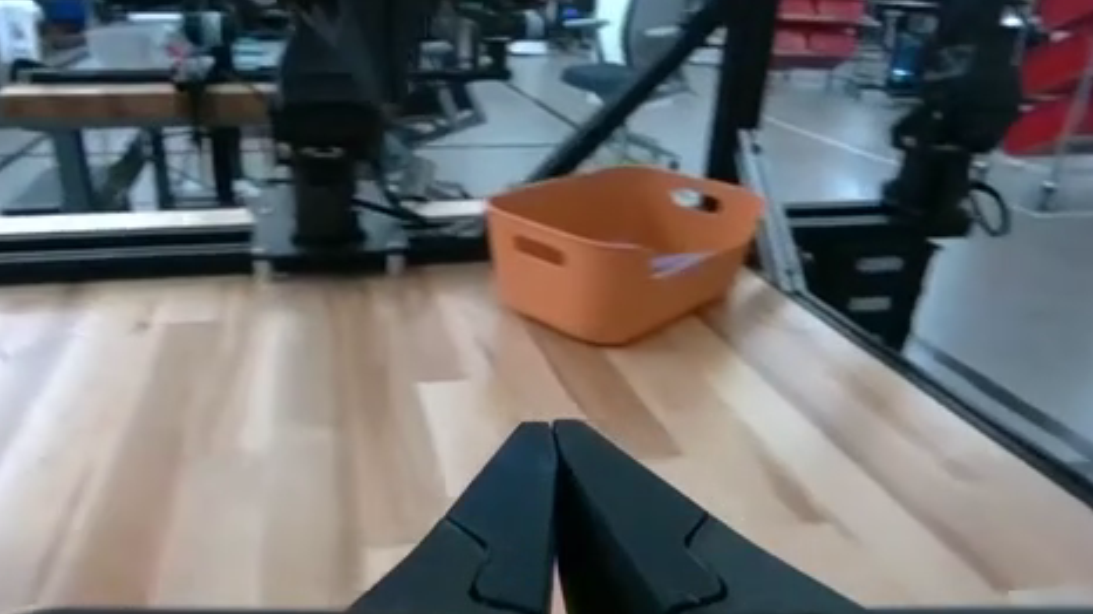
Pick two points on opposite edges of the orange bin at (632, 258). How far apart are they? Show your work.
Real span ≈ 19.0 cm
Opposite edges: (493, 255), (744, 255)
Span in the image = 744 − 493 = 251 px
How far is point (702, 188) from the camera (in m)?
0.635
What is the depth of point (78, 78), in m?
1.574
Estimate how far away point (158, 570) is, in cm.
32.3
